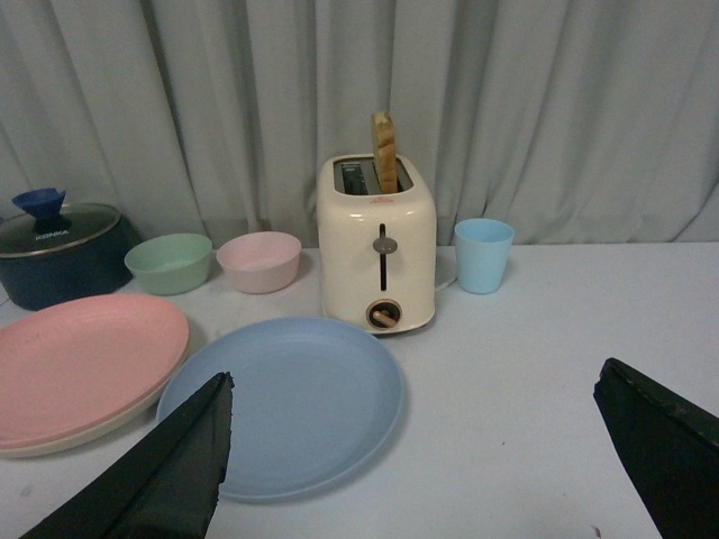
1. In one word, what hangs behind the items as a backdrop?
Curtain
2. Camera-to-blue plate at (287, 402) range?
The blue plate at (287, 402) sits about 17.1 in away.
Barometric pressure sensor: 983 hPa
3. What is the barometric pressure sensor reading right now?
The barometric pressure sensor reads 983 hPa.
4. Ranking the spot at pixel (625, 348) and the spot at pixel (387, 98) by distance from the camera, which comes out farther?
The farther one is the spot at pixel (387, 98).
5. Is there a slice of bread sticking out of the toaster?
Yes, there is one.
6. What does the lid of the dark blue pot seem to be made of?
The lid looks like it is made of glass with a metal rim.
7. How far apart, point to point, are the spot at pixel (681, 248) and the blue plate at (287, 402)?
~25.5 in
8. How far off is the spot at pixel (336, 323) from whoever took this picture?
Looks like 19.7 in.
